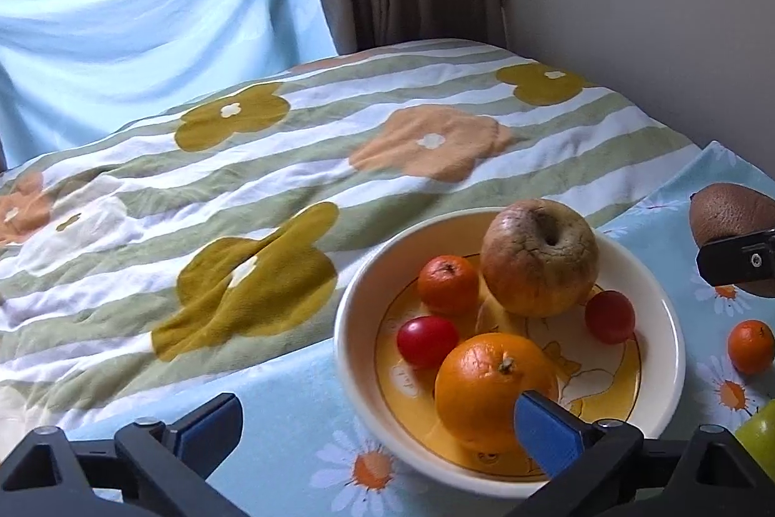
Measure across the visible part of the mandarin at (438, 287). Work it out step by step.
Physical span ≈ 3.7 cm
Edge pixels: (416, 287), (478, 287)
Span in the image = 478 − 416 = 62 px
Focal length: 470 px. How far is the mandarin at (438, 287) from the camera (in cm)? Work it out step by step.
Distance from the camera = focal length × physical span ÷ span in the image = 470 × 3.7 ÷ 62 = 28.0 cm
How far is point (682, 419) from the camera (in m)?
0.224
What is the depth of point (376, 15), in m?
1.246
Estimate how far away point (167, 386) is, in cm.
48.3
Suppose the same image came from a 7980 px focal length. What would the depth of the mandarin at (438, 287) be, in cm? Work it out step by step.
Distance from the camera = focal length × physical span ÷ span in the image = 7980 × 3.7 ÷ 62 = 476.2 cm
